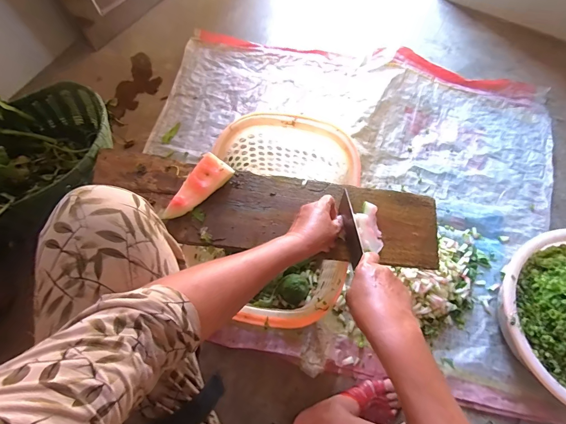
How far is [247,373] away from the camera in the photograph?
0.676 meters

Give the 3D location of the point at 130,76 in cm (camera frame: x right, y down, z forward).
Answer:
(-49.4, -43.7, 101.4)

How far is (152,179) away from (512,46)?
4.105ft

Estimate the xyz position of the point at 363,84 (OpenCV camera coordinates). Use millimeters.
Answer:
(242, -385, 944)

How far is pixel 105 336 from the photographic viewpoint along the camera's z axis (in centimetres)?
24.1

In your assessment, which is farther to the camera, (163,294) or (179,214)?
(179,214)

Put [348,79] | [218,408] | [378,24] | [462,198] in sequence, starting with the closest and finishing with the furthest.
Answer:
[218,408]
[462,198]
[348,79]
[378,24]

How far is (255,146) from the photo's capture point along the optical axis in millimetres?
710

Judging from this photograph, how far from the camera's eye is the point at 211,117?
0.930 metres

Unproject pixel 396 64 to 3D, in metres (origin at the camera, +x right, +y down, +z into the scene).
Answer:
(0.336, -0.436, 0.927)

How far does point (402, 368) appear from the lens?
32.0 cm

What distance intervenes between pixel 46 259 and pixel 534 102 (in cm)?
122.2

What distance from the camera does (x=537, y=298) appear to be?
2.087ft

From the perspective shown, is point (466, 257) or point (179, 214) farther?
point (466, 257)

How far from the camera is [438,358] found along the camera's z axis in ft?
2.259

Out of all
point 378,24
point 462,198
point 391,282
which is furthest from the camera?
point 378,24

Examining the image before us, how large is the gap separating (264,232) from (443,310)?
0.461 meters

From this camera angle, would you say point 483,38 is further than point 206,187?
Yes

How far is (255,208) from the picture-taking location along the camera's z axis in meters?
0.561

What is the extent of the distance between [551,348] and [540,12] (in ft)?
3.551

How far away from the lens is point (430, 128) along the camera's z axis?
3.000 ft

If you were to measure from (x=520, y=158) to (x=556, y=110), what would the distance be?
0.751 feet

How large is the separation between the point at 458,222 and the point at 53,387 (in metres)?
0.855
